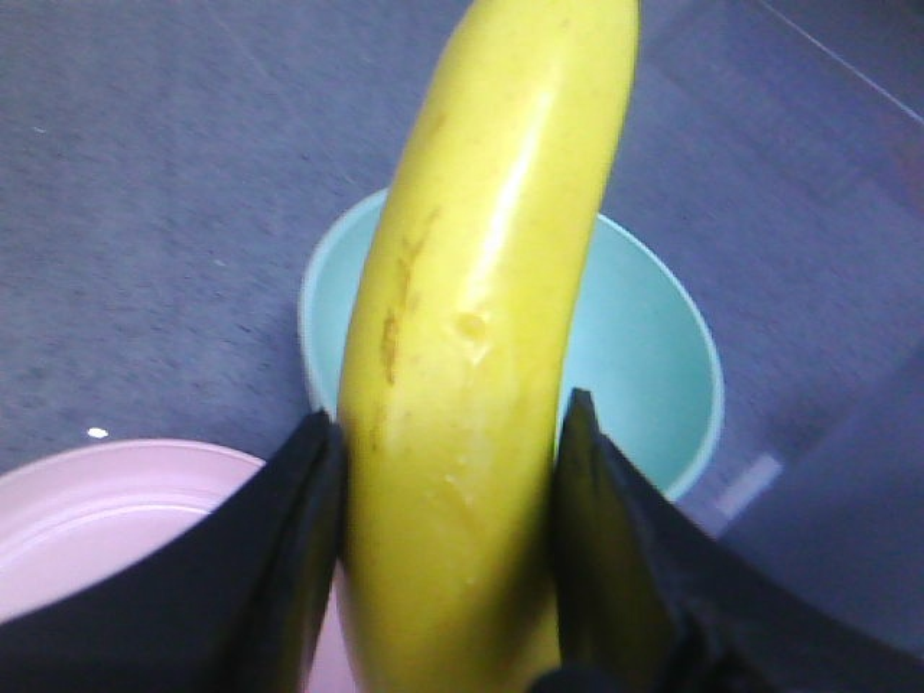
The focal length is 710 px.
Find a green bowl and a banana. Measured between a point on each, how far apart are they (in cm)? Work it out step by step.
Green bowl: at (643, 354), depth ≈ 37.4 cm
Banana: at (456, 340), depth ≈ 10.8 cm
Gap in the image plane ≈ 9.7 cm
Depth gap = 37.4 - 10.8 = 26.6 cm
Total distance = √(gap in the image plane² + depth gap²) = √(9.7² + 26.6²) = 28.3 cm
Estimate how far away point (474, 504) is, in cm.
10.8
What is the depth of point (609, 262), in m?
0.387
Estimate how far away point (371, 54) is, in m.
0.589
